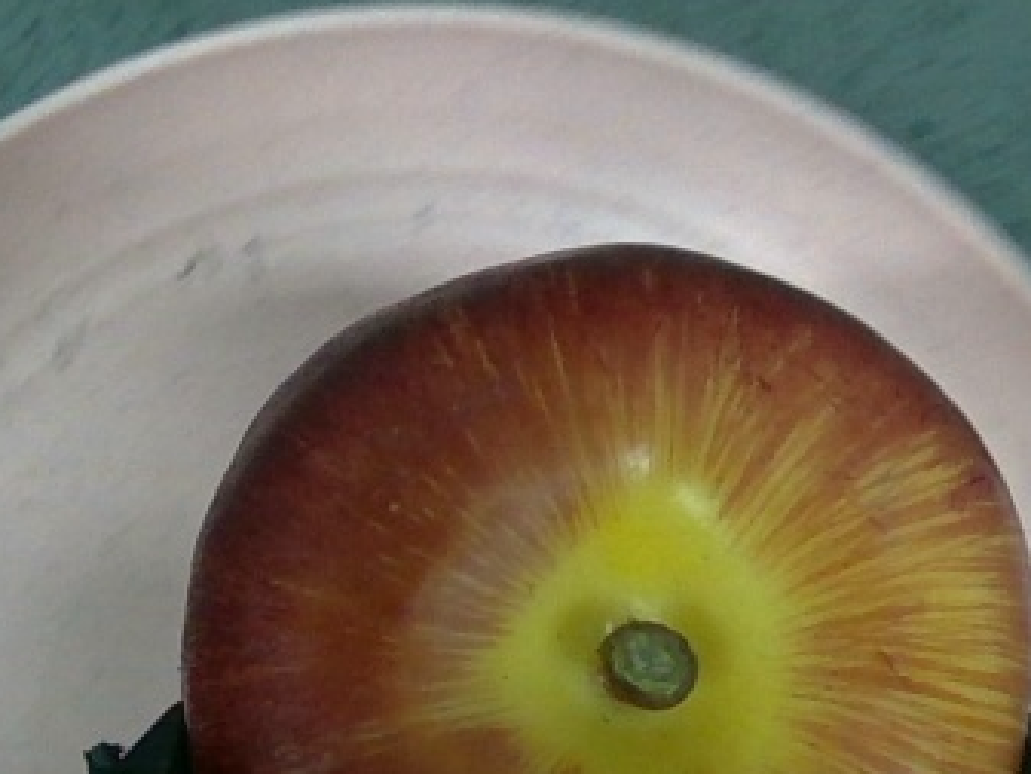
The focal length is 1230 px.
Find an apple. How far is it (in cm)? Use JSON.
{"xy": [610, 653], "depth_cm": 8.5}
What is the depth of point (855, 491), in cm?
8.9
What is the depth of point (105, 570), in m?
0.179
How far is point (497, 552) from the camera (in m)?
0.087
